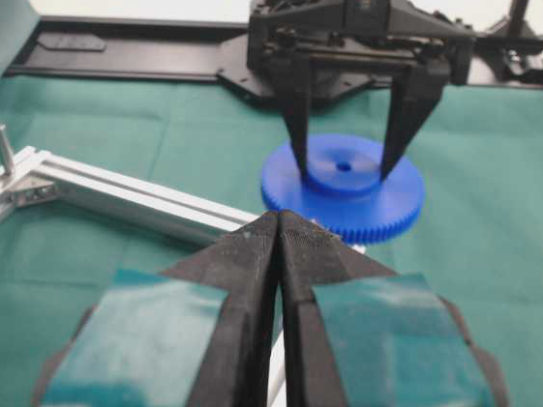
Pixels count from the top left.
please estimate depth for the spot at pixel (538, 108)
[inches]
The spot at pixel (538, 108) is at a depth of 25.1 in.
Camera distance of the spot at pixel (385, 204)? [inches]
From the viewpoint of this photo, the spot at pixel (385, 204) is 12.6 in away.
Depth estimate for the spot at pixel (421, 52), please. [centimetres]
Seen from the camera, the spot at pixel (421, 52) lies at a depth of 32.9 cm.
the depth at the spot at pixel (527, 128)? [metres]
From the viewpoint of this photo, the spot at pixel (527, 128) is 0.616 m away.
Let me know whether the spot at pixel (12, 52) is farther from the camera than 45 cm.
yep
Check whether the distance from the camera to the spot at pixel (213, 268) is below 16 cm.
yep
